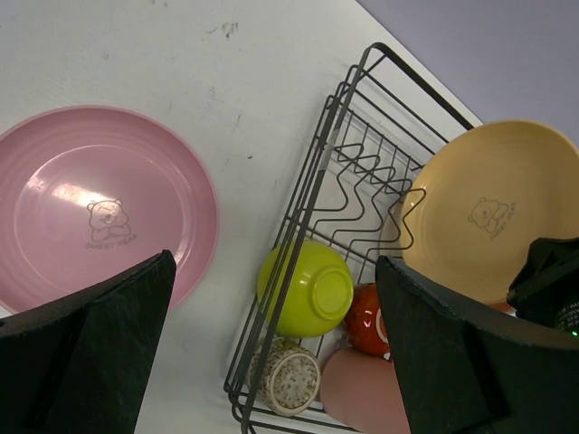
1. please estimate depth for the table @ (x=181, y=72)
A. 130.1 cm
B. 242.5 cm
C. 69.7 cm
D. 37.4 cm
D
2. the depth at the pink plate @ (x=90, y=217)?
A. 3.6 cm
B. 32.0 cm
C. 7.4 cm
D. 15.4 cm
B
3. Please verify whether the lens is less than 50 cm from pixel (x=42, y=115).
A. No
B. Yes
B
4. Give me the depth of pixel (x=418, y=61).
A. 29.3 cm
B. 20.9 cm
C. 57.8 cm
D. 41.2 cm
C
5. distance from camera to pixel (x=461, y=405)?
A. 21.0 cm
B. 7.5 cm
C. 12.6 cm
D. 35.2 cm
B
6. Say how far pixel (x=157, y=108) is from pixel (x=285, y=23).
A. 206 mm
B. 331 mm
A
